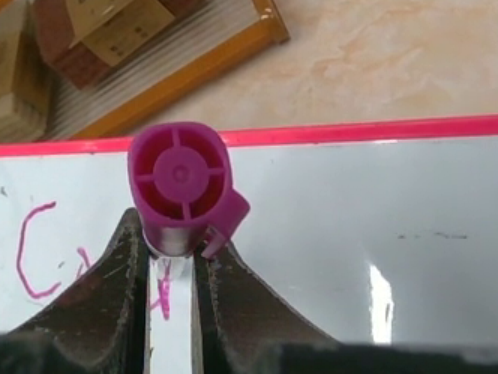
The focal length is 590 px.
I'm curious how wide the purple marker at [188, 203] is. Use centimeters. 1.5 centimeters
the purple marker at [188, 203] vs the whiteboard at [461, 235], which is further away the whiteboard
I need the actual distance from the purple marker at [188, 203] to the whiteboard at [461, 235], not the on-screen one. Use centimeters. 11.1 centimeters
